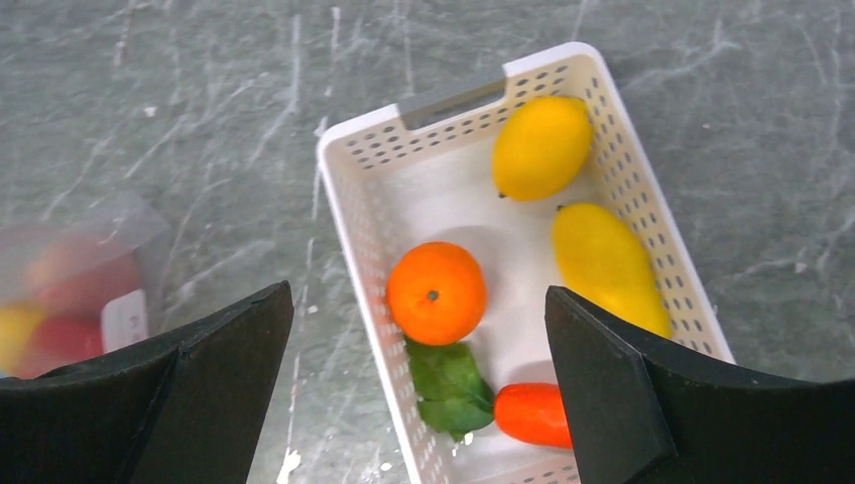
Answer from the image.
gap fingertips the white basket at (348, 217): 17.9 cm.
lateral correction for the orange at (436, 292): 0.6 cm to the right.
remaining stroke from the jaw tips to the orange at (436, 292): 8.2 cm.
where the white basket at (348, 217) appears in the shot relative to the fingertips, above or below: Above.
